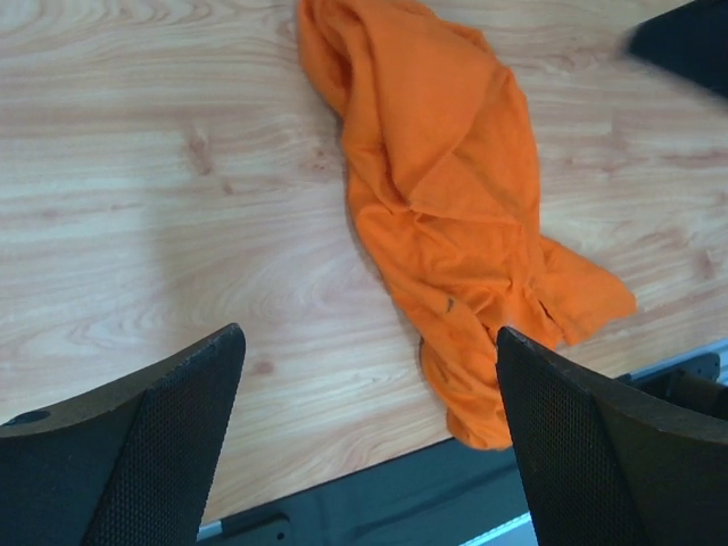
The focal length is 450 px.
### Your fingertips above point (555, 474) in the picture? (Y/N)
Y

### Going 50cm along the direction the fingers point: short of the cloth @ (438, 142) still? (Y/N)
N

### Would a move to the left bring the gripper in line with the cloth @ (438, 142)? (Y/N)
N

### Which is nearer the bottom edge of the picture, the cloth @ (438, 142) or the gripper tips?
the gripper tips

